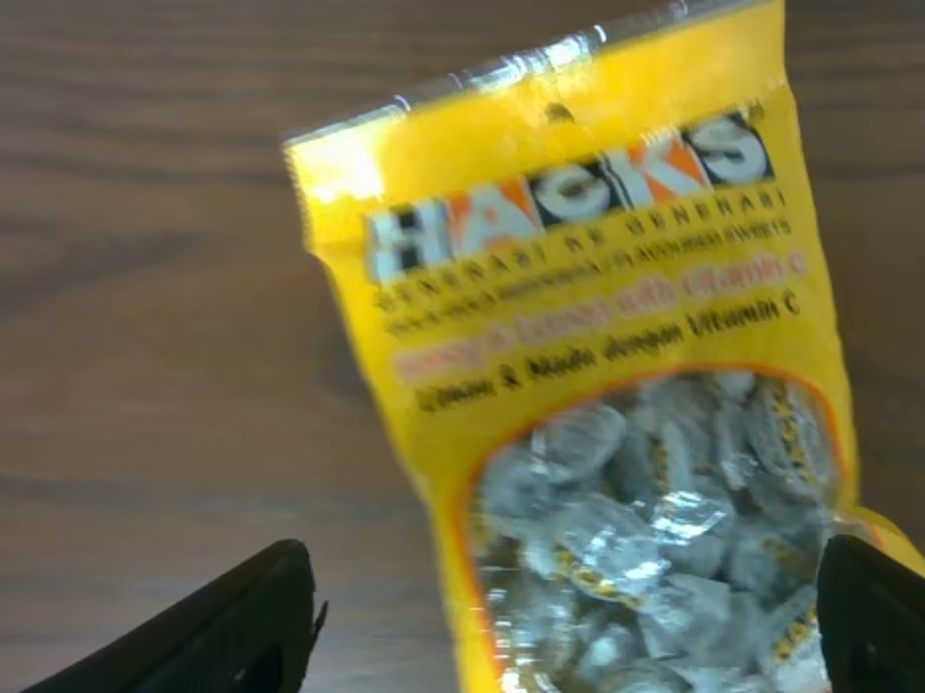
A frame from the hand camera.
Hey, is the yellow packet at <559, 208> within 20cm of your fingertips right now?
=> yes
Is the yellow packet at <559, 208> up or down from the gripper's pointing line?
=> up
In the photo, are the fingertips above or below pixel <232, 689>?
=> above
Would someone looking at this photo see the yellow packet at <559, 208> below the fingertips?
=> no
